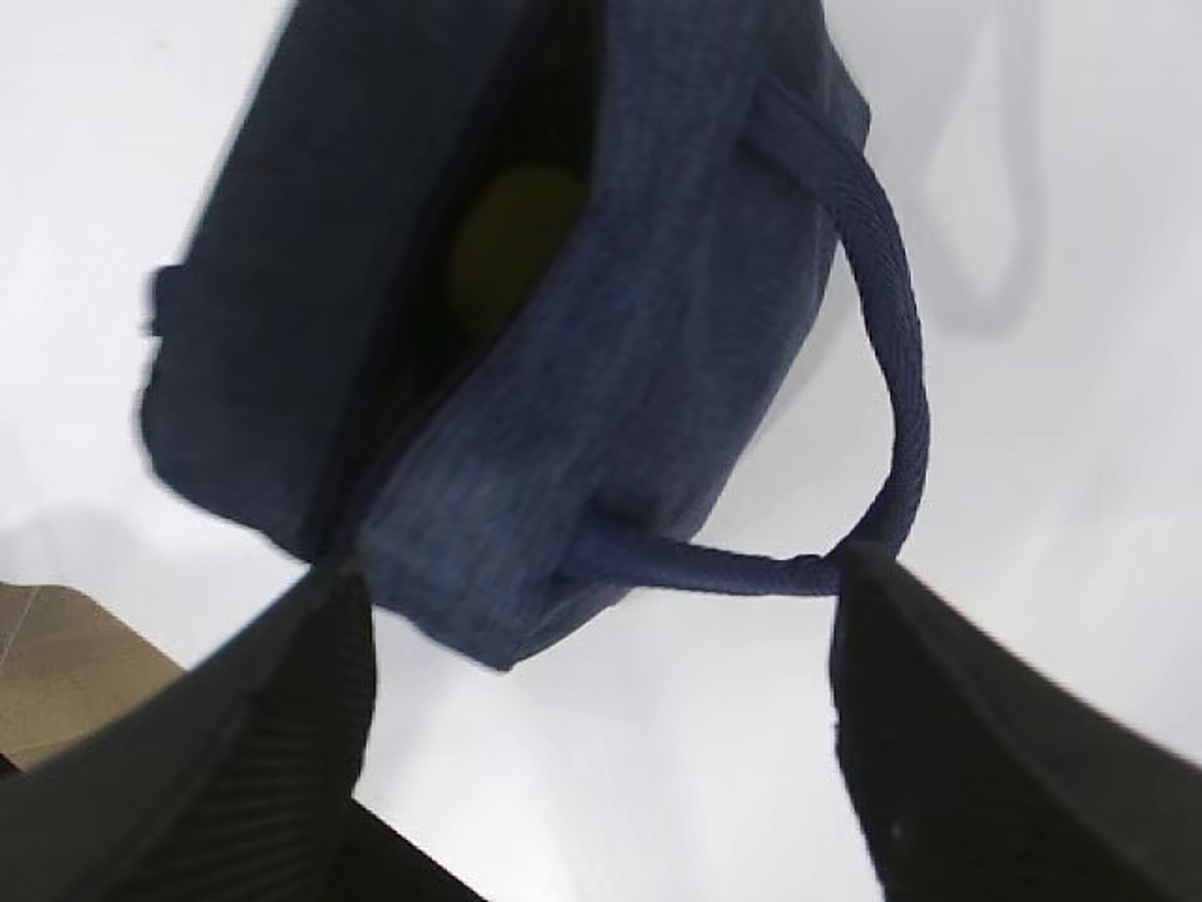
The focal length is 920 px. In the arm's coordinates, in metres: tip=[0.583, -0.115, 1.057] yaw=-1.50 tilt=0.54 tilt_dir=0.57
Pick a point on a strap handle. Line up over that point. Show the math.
Strap handle: at (791, 132)
Spot straight below the gripper: (766, 500)
Error right in the image ≈ 0.022 m
Error up in the image ≈ 0.096 m
Image right, in the arm's axes = (cos(yaw), sin(yaw)) = (cos(-1.50), sin(-1.50)) = (0.071, -0.997)
Image up, in the arm's axes = (-sin(yaw), cos(yaw)) = (0.997, 0.071)
Move = error right × image right + error up × image up = 0.022 × (0.071, -0.997) + 0.096 × (0.997, 0.071) = (0.097, -0.015) m
Goal = tip + move = (0.583, -0.115) + (0.097, -0.015) = (0.680, -0.130) m
Distance to move = √(0.097² + (-0.015)²) = 0.098 m
Lined up before moving (within 0.02 m)? 0.098 ≥ 0.02, so no
